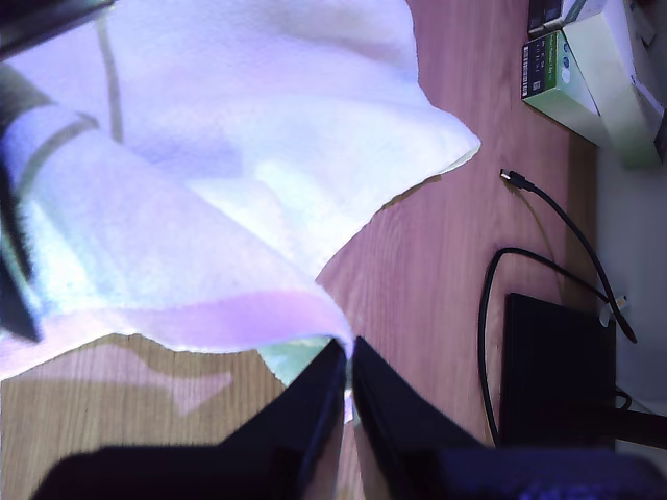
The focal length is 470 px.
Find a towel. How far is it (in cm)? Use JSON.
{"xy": [198, 150], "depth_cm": 18.6}
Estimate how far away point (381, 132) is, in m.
0.239
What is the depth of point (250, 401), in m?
0.214
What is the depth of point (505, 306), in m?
0.349
